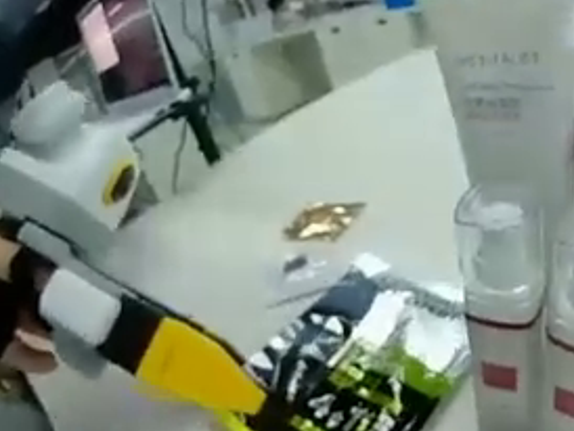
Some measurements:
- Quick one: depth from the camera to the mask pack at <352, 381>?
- ~23.9 cm.
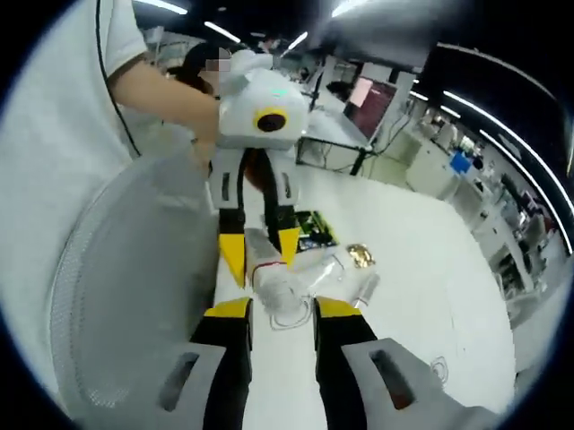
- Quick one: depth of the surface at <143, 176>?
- ~21.6 cm.
